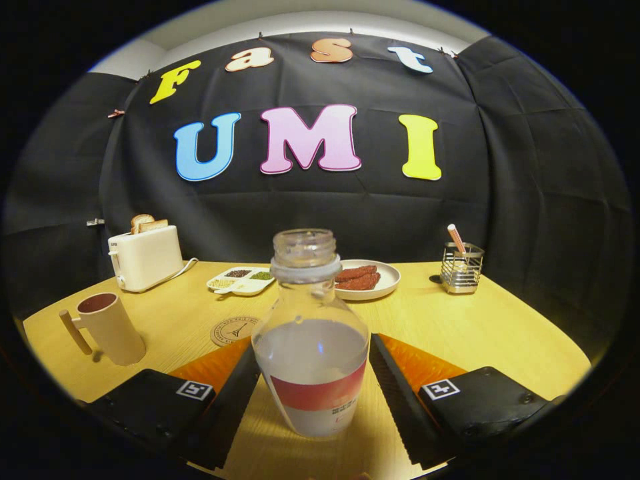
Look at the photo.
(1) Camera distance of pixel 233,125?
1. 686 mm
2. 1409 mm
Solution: 1.
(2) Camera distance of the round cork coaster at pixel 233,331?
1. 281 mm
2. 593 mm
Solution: 1.
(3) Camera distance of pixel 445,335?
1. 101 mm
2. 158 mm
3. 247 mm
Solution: 3.
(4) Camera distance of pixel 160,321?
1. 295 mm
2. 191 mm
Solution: 1.
